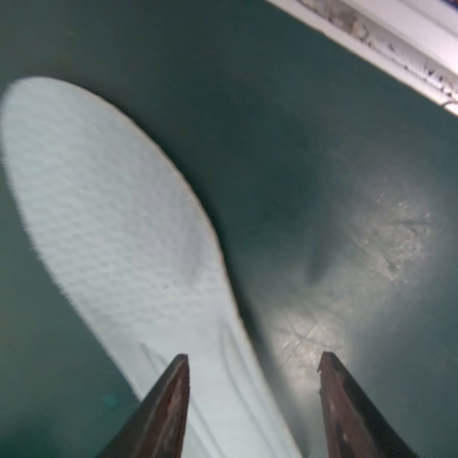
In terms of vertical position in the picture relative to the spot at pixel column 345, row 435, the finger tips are further up.
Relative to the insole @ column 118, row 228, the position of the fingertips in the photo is lower.
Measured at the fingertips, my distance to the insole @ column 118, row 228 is 0.086 m.
